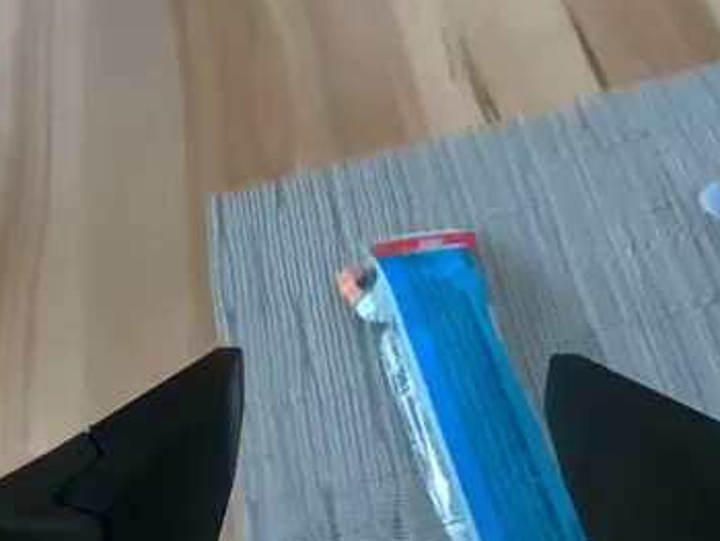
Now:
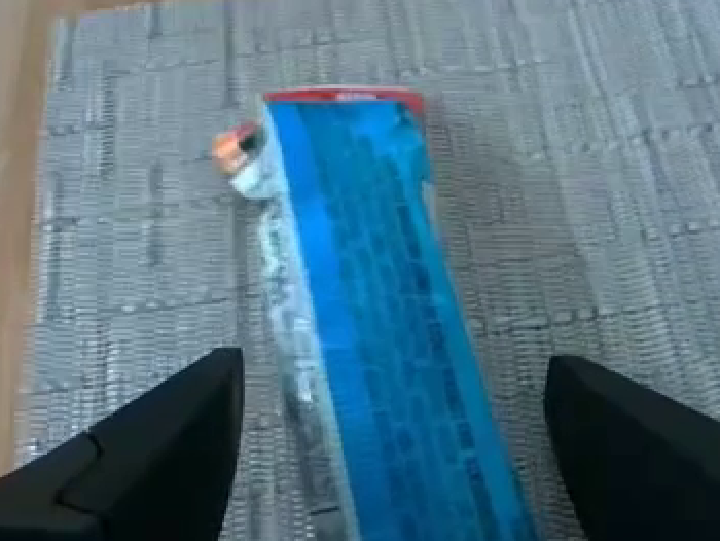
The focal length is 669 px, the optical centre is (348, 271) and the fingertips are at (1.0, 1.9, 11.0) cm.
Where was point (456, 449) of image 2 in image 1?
[528, 477]
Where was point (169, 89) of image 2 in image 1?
[297, 242]
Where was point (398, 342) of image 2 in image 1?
[485, 413]
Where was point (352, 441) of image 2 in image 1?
[465, 478]
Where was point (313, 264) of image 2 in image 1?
[424, 366]
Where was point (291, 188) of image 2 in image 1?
[402, 316]
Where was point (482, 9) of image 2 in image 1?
[509, 163]
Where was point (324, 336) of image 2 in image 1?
[437, 412]
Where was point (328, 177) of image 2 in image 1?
[425, 307]
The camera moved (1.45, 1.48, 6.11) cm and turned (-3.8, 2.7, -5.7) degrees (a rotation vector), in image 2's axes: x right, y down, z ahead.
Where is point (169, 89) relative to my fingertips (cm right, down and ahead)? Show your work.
In image 1: (297, 242)
Lens distortion: small
With the camera's turn undone = (297, 242) rotated by (3.8, -2.7, 5.7) degrees = (270, 191)
Disparity in y = 191 - 89 = 102 px
Pixels from centre = 191 - 271 = -80 px
Depth = (focal length * move down - pixels from centre * move ahead) / disparity = (669 * 1.48 - (-80) * 6.11) / 102 = (990.12 - (-488.8)) / 102 = 1478.92 / 102 = 14.5 cm
Right of the camera = (x - centre x) * depth / focal length = (169 - 348) * 14.5 / 669 = -3.9 cm
Down from the camera = (y - centre y) * depth / focal length = (89 - 271) * 14.5 / 669 = -3.9 cm
From the fingertips = (right, down, depth) - fingertips = (-3.9, -3.9, 14.5) - (1.0, 1.9, 11.0) = (-4.9, -5.8, 3.5) cm
Between the fingers? no
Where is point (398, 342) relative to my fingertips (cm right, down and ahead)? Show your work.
In image 1: (485, 413)
Lens distortion: small
With the camera's turn undone = (485, 413) rotated by (3.8, -2.7, 5.7) degrees = (439, 377)
Disparity in x = 439 - 398 = 41 px
Pixels from centre = 439 - 348 = 91 px
Depth = (focal length * move right - pixels from centre * move ahead) / disparity = (669 * 1.45 - 91 * 6.11) / 41 = (970.05 - 556.01) / 41 = 414.04 / 41 = 10.1 cm
Right of the camera = (x - centre x) * depth / focal length = (398 - 348) * 10.1 / 669 = 0.8 cm
Down from the camera = (y - centre y) * depth / focal length = (342 - 271) * 10.1 / 669 = 1.1 cm
From the fingertips = (right, down, depth) - fingertips = (0.8, 1.1, 10.1) - (1.0, 1.9, 11.0) = (-0.2, -0.8, -0.9) cm
Between the fingers? maybe
